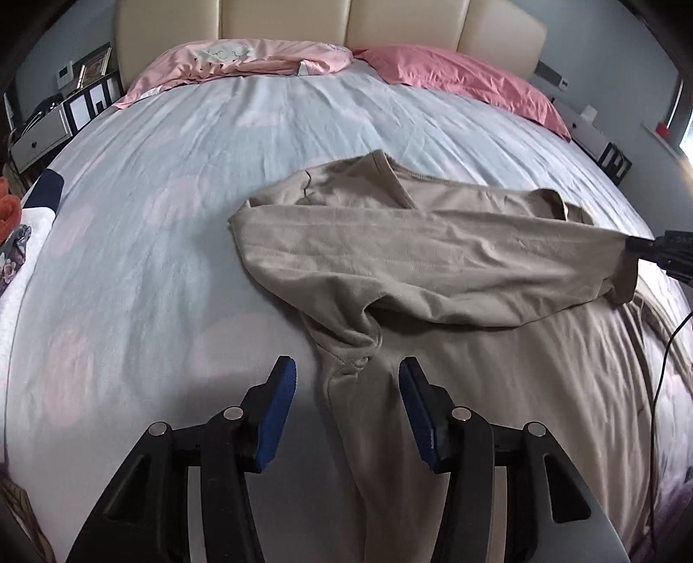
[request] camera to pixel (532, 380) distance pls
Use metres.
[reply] 0.136
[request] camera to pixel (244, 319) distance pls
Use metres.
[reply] 0.143
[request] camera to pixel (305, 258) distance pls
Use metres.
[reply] 0.163
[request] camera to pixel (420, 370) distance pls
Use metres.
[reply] 0.101
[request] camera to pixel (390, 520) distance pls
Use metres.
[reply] 0.088
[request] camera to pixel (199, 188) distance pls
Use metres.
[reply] 0.205
